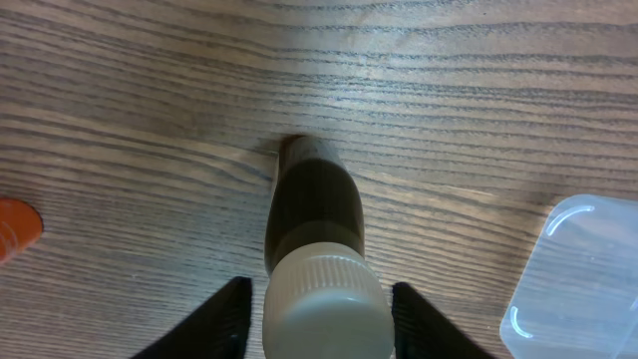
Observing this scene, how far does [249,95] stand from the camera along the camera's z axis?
6.20 inches

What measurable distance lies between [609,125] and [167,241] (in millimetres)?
255

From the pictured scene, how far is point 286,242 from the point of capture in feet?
0.297

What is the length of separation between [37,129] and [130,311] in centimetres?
11.0

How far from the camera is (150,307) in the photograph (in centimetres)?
18.9

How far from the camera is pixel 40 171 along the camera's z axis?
15.9 cm

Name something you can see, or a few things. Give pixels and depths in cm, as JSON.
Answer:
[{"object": "whitish cap", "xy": [328, 309], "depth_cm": 6.7}]

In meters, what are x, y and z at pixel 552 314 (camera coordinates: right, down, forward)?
(0.160, 0.093, 0.221)

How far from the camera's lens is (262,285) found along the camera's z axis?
19.2 centimetres

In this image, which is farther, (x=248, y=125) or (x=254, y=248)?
(x=254, y=248)

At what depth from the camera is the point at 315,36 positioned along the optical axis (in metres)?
0.152

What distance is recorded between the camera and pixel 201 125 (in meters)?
0.160

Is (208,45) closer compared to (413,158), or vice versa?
(208,45)

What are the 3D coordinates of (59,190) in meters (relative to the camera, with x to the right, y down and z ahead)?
(-0.133, 0.005, 0.163)

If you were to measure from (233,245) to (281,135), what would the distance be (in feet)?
0.225

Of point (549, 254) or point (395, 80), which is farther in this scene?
point (549, 254)

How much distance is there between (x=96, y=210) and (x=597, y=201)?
0.945 feet

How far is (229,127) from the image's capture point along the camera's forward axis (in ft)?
0.530
